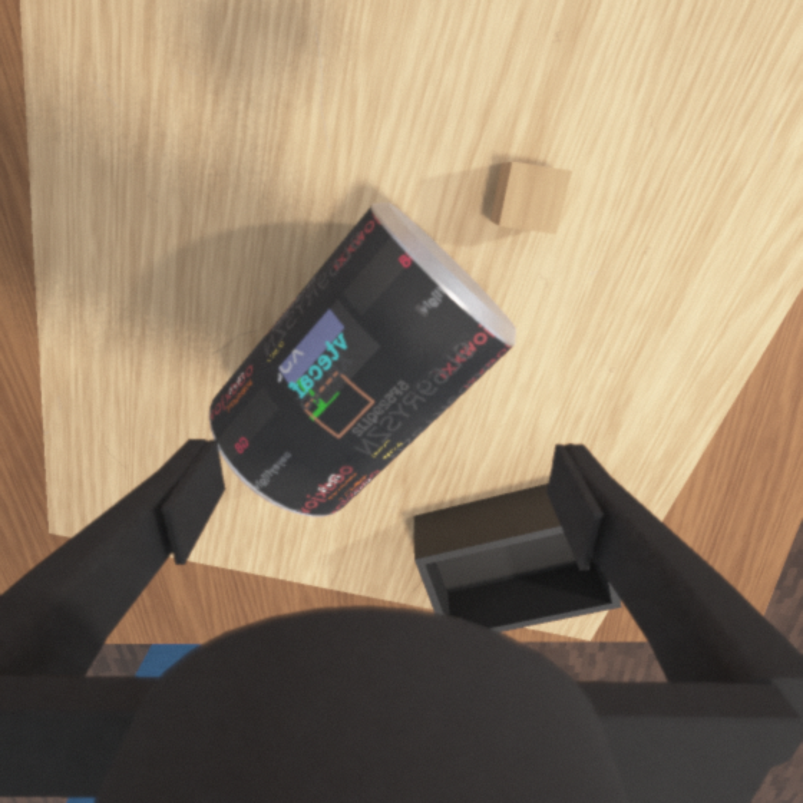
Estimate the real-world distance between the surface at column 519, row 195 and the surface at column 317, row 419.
11.4 cm.
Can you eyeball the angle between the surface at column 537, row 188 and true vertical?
90 degrees.
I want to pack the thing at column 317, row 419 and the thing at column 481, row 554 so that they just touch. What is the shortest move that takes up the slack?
5.1 cm.
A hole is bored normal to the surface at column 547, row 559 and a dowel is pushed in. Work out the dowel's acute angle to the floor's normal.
0 degrees.
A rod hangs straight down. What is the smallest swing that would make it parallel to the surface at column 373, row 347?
79 degrees.
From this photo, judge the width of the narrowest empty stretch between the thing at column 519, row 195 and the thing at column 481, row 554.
13.2 cm.
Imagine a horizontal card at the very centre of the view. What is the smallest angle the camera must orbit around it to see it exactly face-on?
25 degrees.
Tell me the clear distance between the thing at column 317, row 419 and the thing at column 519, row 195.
2.2 cm.
